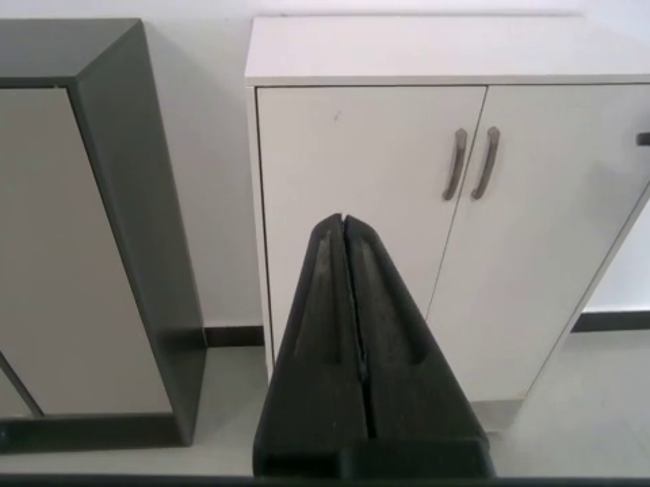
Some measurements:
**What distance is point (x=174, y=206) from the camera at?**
Looks like 0.808 m.

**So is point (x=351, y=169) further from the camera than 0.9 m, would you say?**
no

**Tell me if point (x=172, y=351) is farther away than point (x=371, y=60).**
yes

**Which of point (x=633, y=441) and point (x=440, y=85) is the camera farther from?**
It's point (x=633, y=441).

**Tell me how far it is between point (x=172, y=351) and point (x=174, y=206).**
Roughly 0.259 m in a straight line.

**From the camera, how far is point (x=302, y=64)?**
The camera is 0.478 m from point (x=302, y=64).

